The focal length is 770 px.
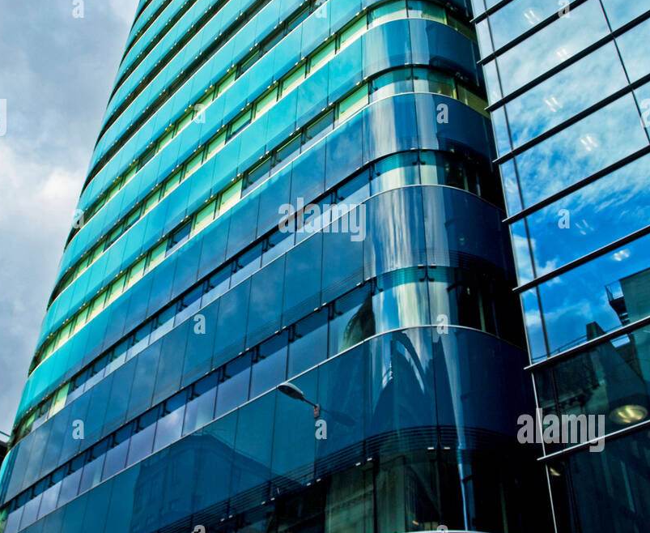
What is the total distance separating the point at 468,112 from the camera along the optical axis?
822 inches

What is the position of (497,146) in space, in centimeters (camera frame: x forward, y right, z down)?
(1866, 418, -292)

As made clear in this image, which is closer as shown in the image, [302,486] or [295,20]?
[302,486]

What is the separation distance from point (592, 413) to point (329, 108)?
12.8m

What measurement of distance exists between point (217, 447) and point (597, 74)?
1263cm

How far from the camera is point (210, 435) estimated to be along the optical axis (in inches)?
768

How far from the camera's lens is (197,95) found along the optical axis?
3209cm

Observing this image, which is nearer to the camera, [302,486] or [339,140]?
[302,486]

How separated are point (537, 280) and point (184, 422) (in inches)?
412

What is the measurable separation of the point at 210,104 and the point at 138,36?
1676 centimetres

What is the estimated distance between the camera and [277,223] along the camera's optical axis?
22030 mm

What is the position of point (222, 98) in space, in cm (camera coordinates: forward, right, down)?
(2977, -399, -652)

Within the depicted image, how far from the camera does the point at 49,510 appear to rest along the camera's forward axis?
983 inches

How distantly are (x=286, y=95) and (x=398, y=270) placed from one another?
10440 millimetres

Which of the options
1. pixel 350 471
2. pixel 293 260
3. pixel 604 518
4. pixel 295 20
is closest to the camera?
pixel 604 518

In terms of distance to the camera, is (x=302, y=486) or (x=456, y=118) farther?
(x=456, y=118)

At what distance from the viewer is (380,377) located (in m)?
15.9

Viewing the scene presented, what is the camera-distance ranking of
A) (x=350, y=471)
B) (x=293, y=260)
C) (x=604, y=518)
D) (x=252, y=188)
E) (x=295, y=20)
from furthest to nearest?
1. (x=295, y=20)
2. (x=252, y=188)
3. (x=293, y=260)
4. (x=350, y=471)
5. (x=604, y=518)

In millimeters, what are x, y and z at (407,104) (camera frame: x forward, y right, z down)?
(20445, 2196, -4323)

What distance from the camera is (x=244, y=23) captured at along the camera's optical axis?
32685mm

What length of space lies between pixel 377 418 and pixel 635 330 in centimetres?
518

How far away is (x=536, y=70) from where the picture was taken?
19076mm

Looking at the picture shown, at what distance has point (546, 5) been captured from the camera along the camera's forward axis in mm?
19978
